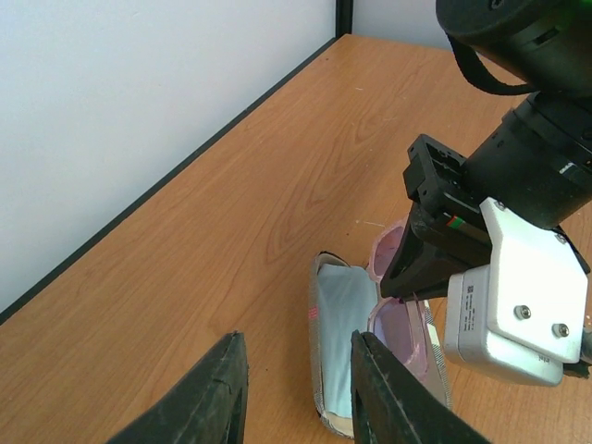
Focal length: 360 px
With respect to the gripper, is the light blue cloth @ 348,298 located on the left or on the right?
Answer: Going by the photo, right.
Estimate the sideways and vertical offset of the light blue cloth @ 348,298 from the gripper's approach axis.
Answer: It's 4.6 cm to the right and 12.6 cm down.
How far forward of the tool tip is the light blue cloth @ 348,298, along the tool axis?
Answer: It's 19.7 cm.
